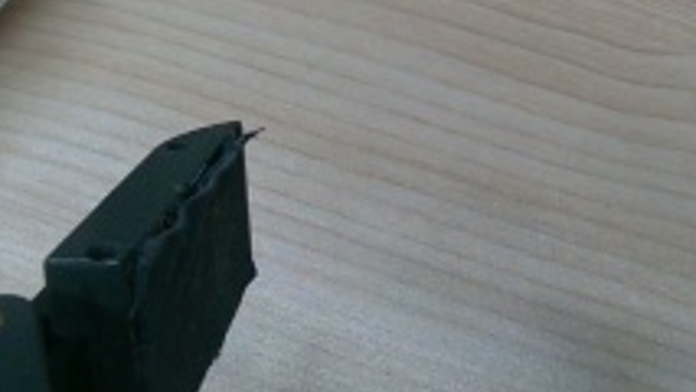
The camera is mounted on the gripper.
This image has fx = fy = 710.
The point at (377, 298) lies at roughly 0.137m from the camera.
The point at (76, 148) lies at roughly 0.158m from the camera.
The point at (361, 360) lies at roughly 0.131m from the camera.
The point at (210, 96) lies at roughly 0.162m from the camera.
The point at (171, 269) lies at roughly 0.074m from the camera.
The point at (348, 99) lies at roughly 0.159m from the camera.
